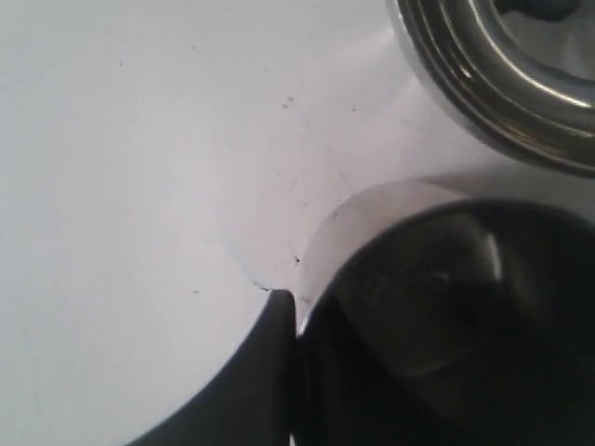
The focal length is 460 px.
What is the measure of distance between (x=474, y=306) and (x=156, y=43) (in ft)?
0.532

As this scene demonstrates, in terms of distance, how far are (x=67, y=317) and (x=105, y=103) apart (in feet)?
0.313

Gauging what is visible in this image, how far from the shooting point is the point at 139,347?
20.2 centimetres

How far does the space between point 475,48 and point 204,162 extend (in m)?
0.111

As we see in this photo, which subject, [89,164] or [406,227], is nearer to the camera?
[406,227]

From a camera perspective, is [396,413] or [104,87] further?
[104,87]

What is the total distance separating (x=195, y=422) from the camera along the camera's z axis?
6.4 cm

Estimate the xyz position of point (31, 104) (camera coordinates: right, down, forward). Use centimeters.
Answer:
(-11.3, -4.2, 19.8)

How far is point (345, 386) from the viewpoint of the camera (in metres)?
0.075

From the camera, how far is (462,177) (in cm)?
18.2

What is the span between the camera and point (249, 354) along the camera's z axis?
0.278ft

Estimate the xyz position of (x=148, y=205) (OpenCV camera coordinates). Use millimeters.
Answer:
(-63, 1, 197)

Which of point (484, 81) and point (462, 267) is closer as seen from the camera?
point (484, 81)

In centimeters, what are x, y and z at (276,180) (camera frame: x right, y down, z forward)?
(-0.8, -0.9, 19.0)

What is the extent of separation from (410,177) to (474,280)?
0.046 meters

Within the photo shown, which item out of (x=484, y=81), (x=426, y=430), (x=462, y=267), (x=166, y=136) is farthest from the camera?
(x=166, y=136)

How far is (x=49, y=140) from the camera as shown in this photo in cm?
19.9

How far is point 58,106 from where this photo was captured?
0.647 ft

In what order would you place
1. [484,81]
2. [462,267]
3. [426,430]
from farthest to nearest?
[462,267], [484,81], [426,430]

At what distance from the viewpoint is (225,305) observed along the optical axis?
0.197m

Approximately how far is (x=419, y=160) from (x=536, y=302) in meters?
0.066

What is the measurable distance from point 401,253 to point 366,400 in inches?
4.11

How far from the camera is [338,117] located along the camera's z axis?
0.185m
